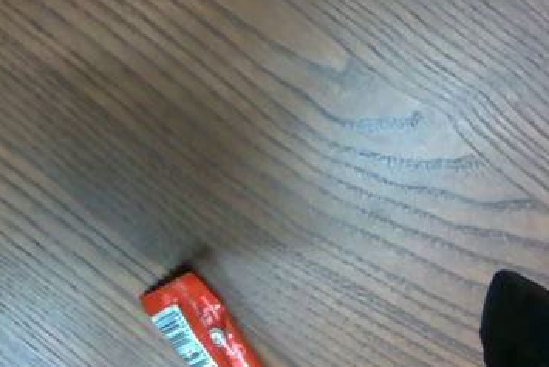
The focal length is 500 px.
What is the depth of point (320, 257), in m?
0.225
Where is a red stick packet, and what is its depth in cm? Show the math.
Pixel: (192, 319)
Opposite edges: (190, 365), (235, 328)
Size in pixels = sqrt((235 - 190)^2 + (365 - 328)^2) = 58 px
Physical size: about 2.6 cm
Distance = focal length * physical size / size in pixels = 500 * 2.6 / 58 = 22.4 cm
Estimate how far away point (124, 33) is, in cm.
21.9
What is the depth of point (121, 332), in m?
0.231
